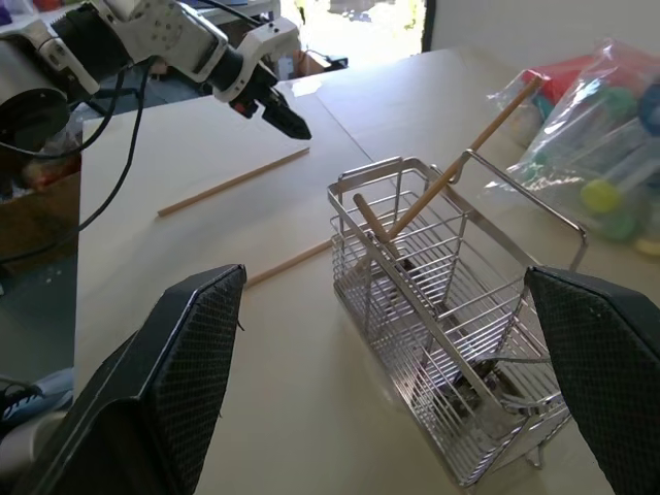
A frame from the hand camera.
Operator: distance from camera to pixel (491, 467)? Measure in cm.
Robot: 28.4
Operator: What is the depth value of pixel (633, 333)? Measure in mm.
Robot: 65
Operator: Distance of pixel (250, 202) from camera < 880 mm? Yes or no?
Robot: yes
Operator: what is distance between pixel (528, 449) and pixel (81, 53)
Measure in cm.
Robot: 45.2
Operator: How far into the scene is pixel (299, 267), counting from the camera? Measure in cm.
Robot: 44.1
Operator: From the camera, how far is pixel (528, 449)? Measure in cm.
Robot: 28.2
